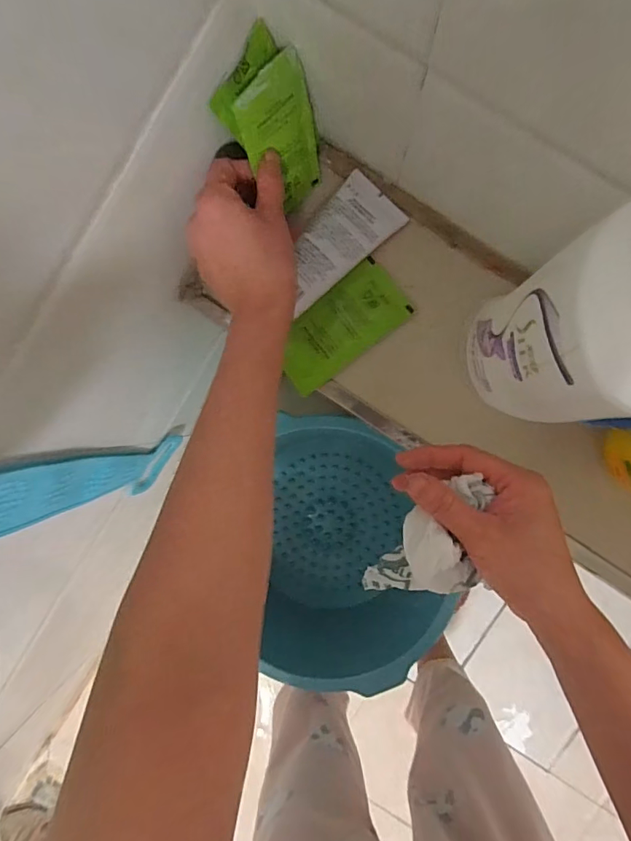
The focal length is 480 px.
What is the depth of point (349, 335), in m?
0.40
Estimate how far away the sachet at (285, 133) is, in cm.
34.6
